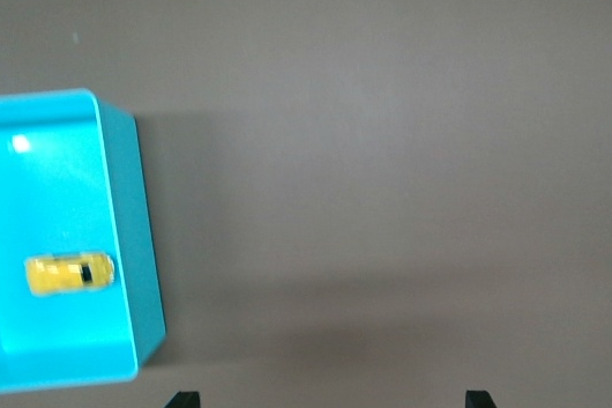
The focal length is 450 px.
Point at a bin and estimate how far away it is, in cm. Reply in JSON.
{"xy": [135, 237], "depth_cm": 53.4}
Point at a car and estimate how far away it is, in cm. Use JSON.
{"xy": [67, 274], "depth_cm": 56.1}
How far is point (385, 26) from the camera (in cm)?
56.3
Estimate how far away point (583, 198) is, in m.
0.599
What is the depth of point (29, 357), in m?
0.589
